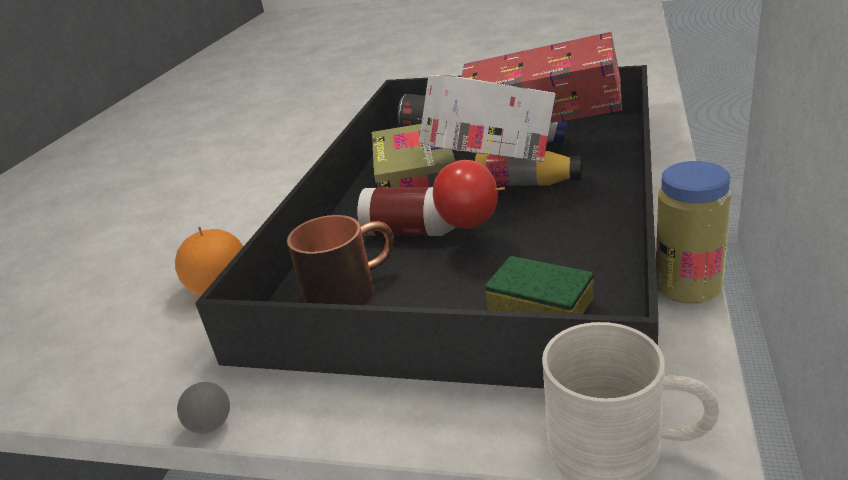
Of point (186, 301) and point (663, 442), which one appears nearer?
point (663, 442)

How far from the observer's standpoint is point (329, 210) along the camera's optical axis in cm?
89.7

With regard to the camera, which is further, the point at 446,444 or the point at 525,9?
the point at 525,9

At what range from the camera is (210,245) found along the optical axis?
2.426 ft

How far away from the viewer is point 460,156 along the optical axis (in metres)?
0.999

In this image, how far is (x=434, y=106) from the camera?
0.785m

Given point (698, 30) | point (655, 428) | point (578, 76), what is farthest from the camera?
point (698, 30)

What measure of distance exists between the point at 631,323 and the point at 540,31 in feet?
3.653

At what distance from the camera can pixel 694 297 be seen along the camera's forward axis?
2.095ft

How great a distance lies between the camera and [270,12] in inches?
82.56

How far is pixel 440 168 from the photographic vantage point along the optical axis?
2.791ft

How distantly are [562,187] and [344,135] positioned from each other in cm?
30.0

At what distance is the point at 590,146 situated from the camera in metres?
0.967

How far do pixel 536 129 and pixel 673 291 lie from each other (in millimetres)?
254

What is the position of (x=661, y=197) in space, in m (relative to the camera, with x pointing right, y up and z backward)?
(0.211, 0.038, -0.618)

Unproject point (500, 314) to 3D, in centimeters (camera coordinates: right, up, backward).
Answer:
(6.1, -5.9, -55.4)

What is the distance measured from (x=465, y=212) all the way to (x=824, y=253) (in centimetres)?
88.1

